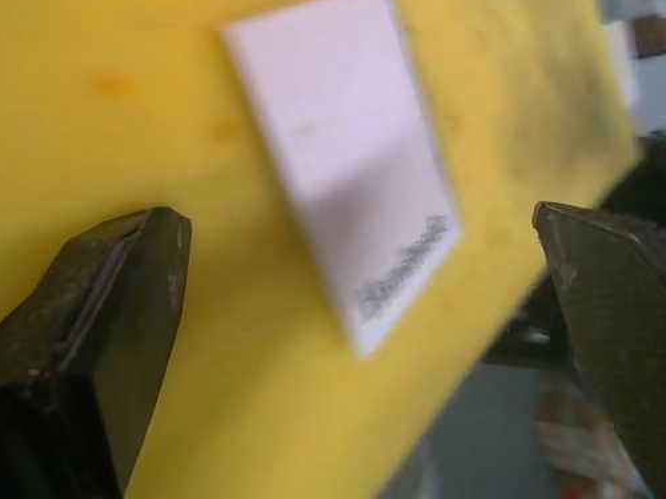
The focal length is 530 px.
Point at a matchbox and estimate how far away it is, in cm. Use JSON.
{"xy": [342, 145], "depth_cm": 12.1}
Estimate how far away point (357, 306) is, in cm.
12.2
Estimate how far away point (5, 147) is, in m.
0.073
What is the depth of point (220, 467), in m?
0.089
